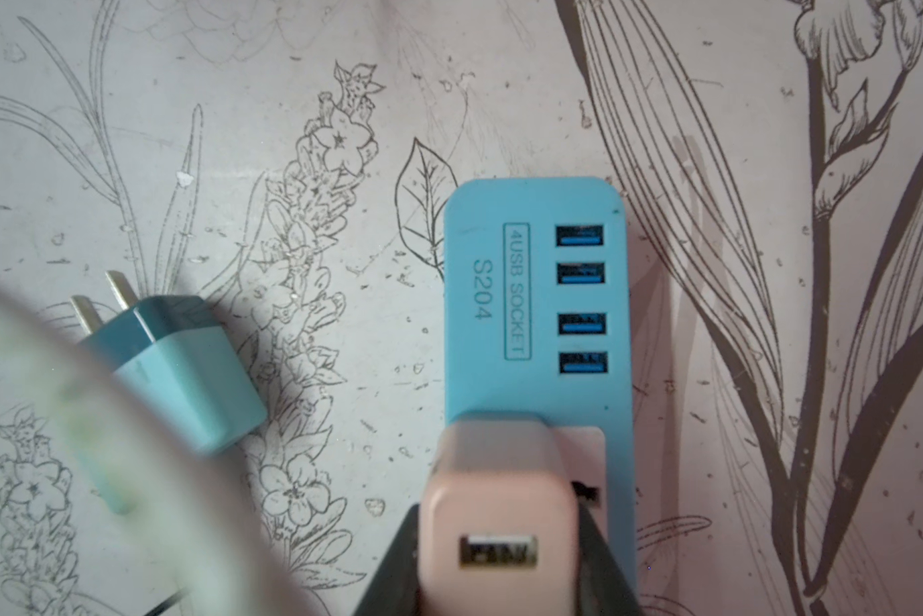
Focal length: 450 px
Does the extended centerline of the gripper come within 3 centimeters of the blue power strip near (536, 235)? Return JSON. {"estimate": false}
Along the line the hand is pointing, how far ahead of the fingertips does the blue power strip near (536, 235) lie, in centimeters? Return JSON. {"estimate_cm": 5}
